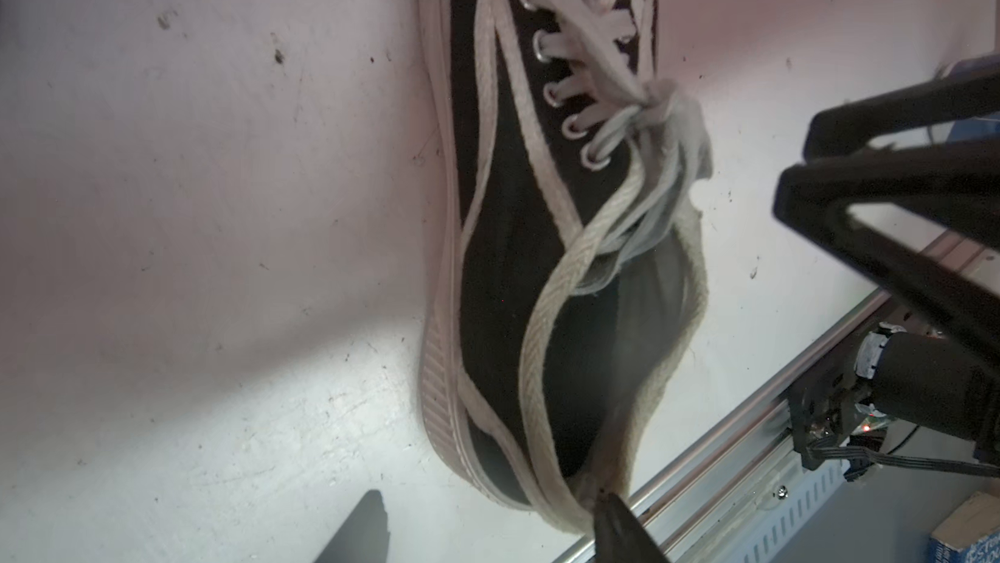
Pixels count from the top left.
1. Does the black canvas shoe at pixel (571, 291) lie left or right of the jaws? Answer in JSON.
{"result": "right"}
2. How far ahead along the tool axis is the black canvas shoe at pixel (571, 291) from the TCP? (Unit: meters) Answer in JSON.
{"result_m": 0.047}
